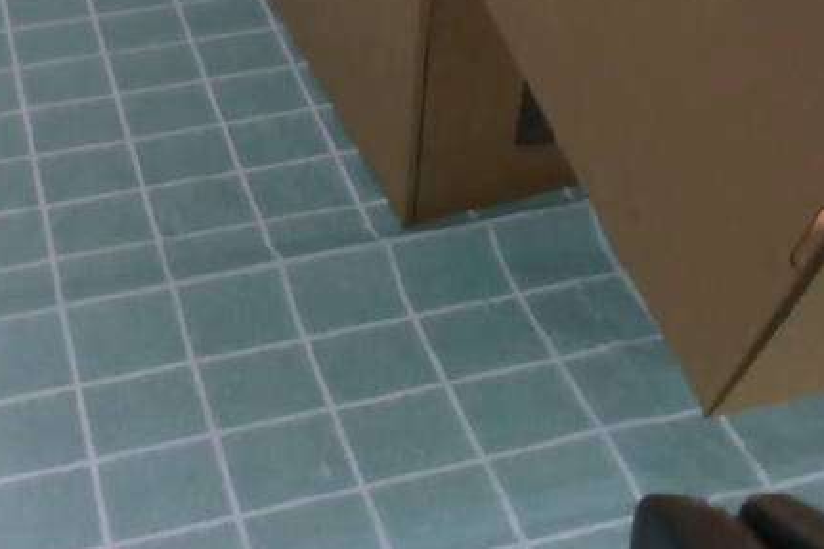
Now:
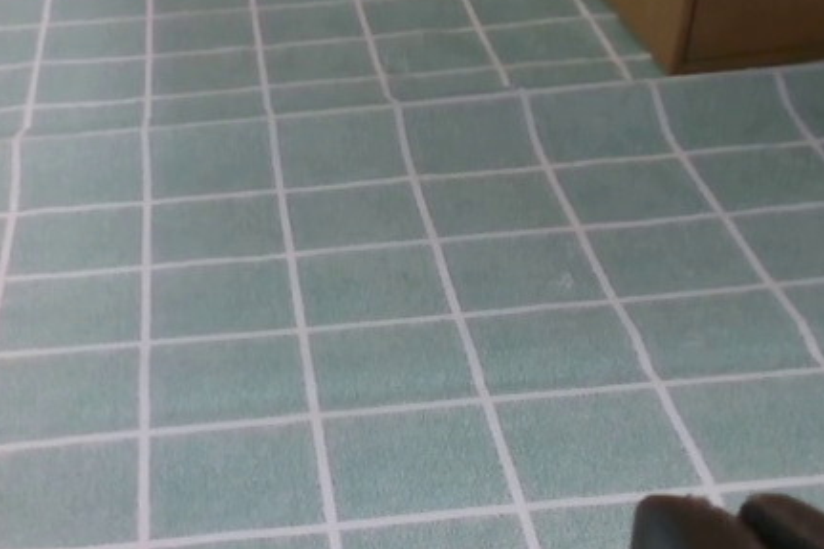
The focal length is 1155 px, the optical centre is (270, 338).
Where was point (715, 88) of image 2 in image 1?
[441, 240]
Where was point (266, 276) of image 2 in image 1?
[73, 488]
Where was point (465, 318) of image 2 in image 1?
[244, 519]
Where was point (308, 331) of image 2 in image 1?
[114, 548]
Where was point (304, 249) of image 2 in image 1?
[104, 454]
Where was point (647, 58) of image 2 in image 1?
[384, 203]
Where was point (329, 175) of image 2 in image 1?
[120, 363]
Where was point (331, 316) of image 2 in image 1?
[132, 528]
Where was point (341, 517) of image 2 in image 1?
out of view
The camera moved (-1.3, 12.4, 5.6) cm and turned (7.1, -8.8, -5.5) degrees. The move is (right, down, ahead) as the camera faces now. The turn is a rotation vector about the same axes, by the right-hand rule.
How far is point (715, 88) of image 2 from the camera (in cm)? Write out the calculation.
Match in image 1: (441, 240)
Lens distortion: small
Corrected for the turn = (441, 240) rotated by (-7.1, 8.8, 5.5) degrees = (629, 409)
Parallax in y = 409 - 88 = 321 px
Pixels from centre = 409 - 338 = 71 px
Depth = (focal length * move down - pixels from centre * move ahead) / parallax = (1155 * 12.4 - 71 * 5.6) / 321 = (14322 - 397.6) / 321 = 13924.4 / 321 = 43.4 cm
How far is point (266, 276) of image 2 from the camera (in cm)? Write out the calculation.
Match in image 1: (73, 488)
Lens distortion: small
Corrected for the turn = (73, 488) rotated by (-7.1, 8.8, 5.5) degrees = (229, 622)
Parallax in y = 622 - 276 = 346 px
Pixels from centre = 622 - 338 = 284 px
Depth = (focal length * move down - pixels from centre * move ahead) / parallax = (1155 * 12.4 - 284 * 5.6) / 346 = (14322 - 1590.4) / 346 = 12731.6 / 346 = 36.8 cm
